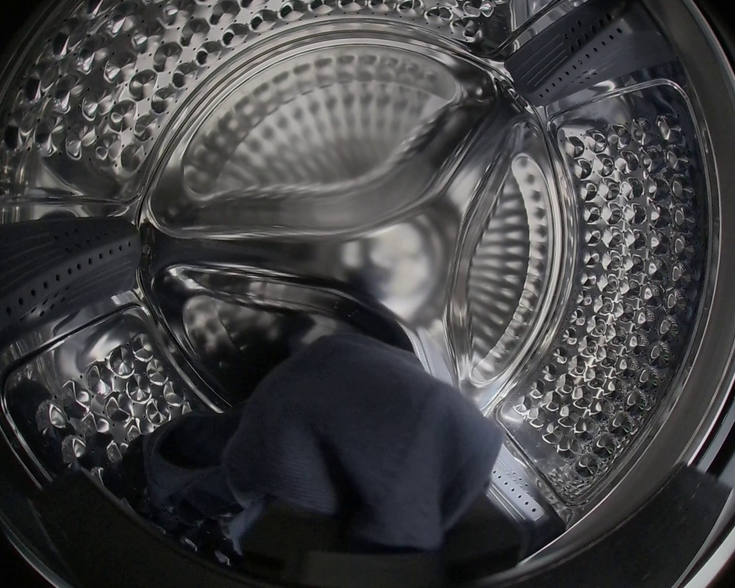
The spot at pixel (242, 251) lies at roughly 17.7 cm from the camera.
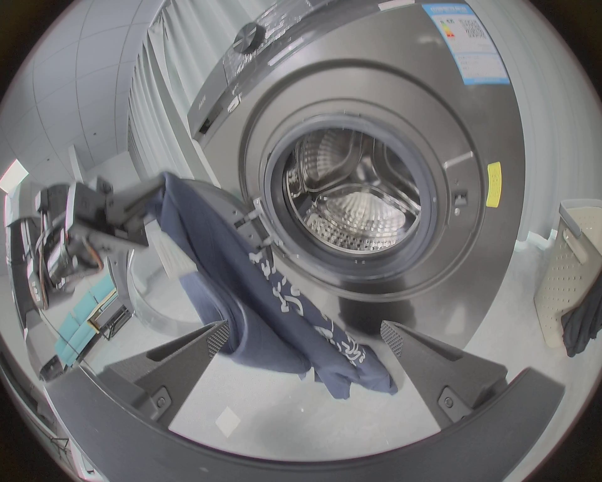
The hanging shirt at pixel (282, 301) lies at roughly 18.1 cm from the camera.
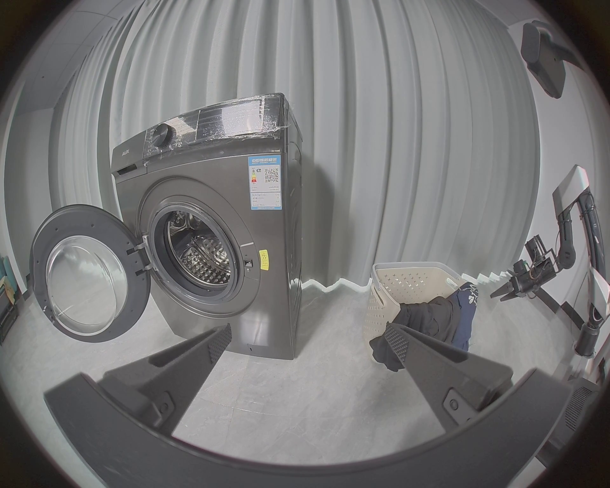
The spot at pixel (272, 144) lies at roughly 28.6 cm from the camera.
